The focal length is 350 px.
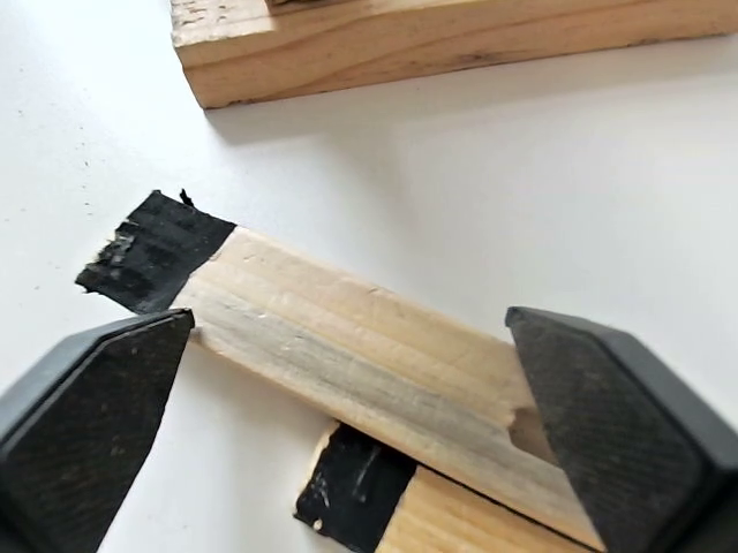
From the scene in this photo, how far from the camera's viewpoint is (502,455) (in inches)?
3.46

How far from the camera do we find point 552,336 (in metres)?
0.075

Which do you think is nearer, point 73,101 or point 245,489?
point 245,489

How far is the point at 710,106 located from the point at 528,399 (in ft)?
0.476

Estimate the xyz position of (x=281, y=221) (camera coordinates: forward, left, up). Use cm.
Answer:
(12.1, 2.8, 2.6)

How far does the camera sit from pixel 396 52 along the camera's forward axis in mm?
130

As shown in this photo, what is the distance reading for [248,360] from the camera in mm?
96

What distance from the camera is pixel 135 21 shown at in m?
0.151

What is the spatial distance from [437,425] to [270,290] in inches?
2.33

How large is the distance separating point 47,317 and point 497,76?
183mm

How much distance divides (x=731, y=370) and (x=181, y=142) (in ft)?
0.652

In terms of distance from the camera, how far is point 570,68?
0.462ft

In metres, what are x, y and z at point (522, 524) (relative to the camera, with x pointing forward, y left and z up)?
(0.086, -0.039, -0.056)

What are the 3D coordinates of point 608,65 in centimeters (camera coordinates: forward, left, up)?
(14.1, -10.0, 9.4)

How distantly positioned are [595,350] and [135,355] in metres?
0.089

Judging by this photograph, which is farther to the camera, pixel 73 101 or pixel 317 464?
pixel 73 101

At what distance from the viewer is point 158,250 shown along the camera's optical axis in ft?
0.363

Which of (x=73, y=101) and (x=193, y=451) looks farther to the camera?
(x=73, y=101)

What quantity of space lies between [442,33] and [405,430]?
13.6 centimetres

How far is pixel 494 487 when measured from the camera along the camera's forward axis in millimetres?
86

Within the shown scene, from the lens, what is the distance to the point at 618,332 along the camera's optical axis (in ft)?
0.216
